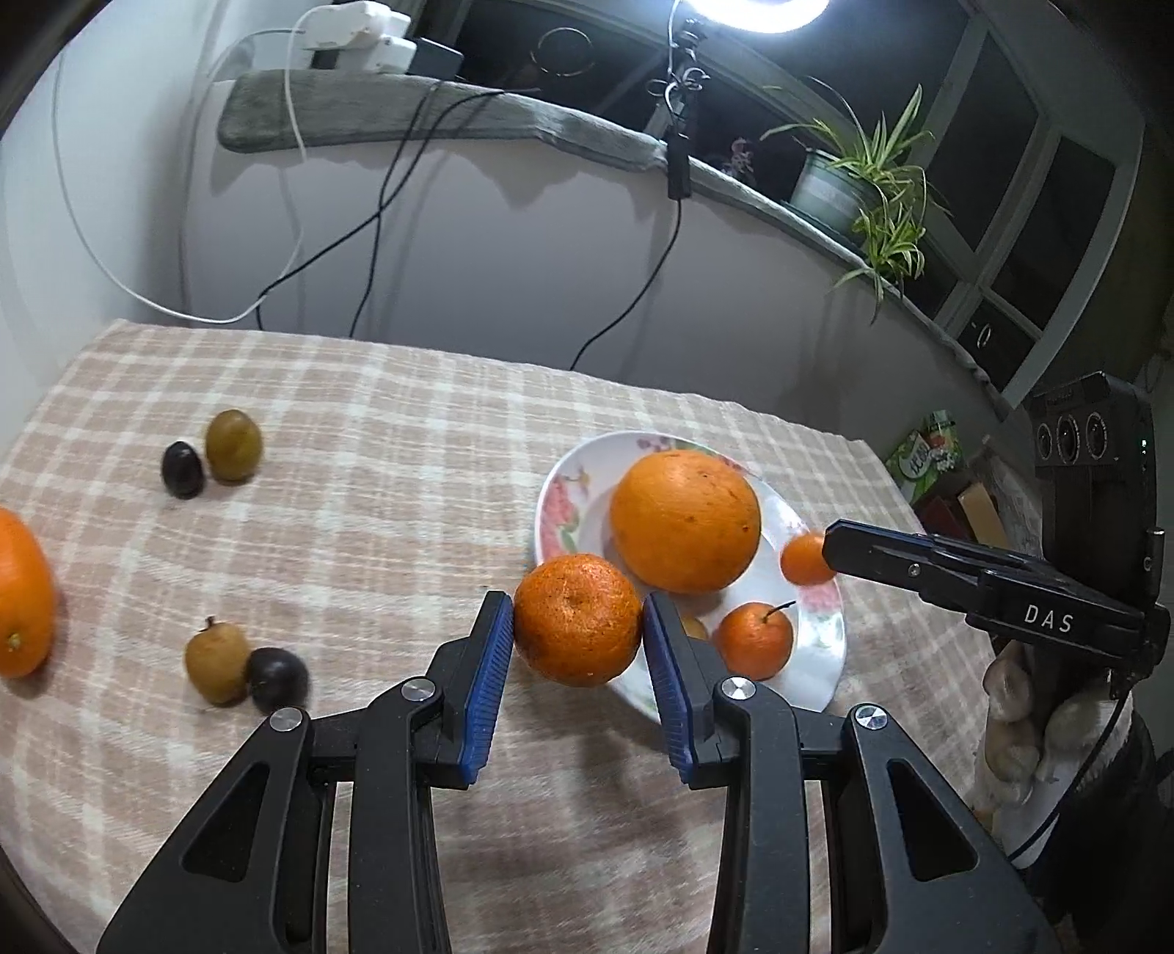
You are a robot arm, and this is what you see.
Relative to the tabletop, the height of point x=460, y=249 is 2.9 centimeters.
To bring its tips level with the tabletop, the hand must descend 6.4 centimeters.
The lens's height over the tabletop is 17.4 centimeters.
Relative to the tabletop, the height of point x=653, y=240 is 9.3 centimeters.
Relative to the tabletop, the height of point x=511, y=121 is 17.1 centimeters.
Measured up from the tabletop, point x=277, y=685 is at 1.8 centimeters.
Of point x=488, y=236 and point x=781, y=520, point x=781, y=520 is lower.
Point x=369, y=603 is 0.0 centimeters above the tabletop.
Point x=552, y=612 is 6.8 centimeters above the tabletop.
